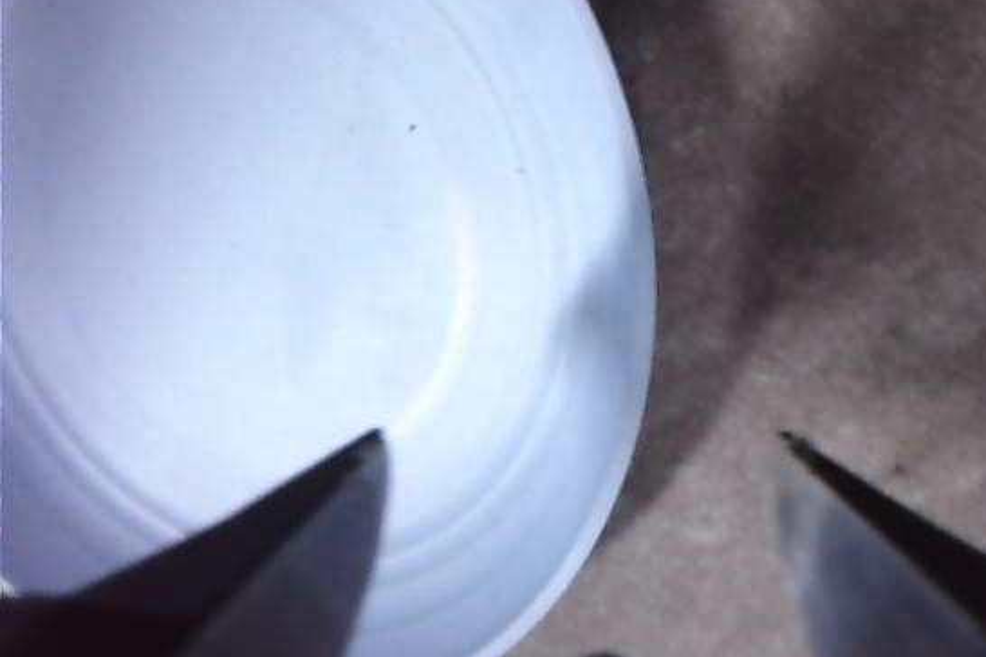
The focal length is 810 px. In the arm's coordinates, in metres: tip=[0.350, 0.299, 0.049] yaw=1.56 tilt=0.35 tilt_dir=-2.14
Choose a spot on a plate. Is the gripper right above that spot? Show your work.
Plate: at (327, 192)
Going straight down, the gripper lands at: (610, 427)
Error right in the image ≈ -0.066 m
Error up in the image ≈ 0.039 m
Image right, in the arm's axes = (cos(yaw), sin(yaw)) = (cos(1.56), sin(1.56)) = (0.011, 1.000)
Image up, in the arm's axes = (-sin(yaw), cos(yaw)) = (-1.000, 0.011)
Move = error right * image right + error up * image up = -0.066 * (0.011, 1.000) + 0.039 * (-1.000, 0.011) = (-0.040, -0.066) m
New position = tip + move = (0.350, 0.299) + (-0.040, -0.066) = (0.310, 0.233) m
Length of the move = sqrt((-0.040)^2 + (-0.066)^2) = 0.077 m
Lined up (within 0.02 m)? 0.077 >= 0.02, so no
